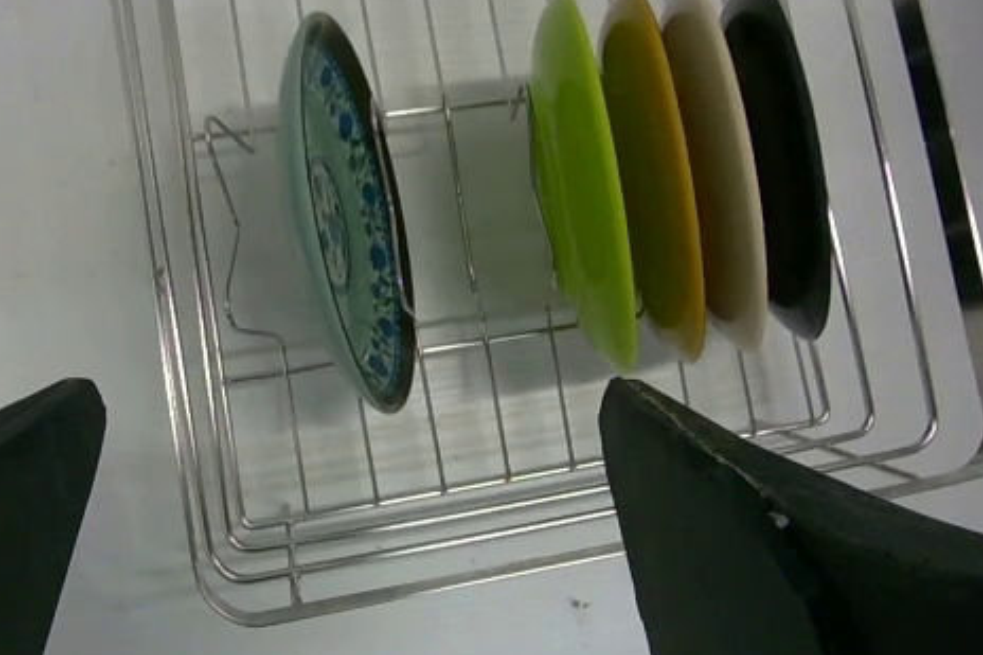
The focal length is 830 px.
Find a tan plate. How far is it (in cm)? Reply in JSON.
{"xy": [695, 41], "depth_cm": 28.2}
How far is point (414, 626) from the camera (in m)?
0.372
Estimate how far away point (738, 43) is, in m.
0.308
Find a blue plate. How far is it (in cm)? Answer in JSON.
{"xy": [333, 145], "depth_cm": 33.7}
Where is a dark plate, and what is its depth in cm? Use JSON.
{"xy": [770, 73], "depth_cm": 29.1}
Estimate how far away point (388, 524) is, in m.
0.370
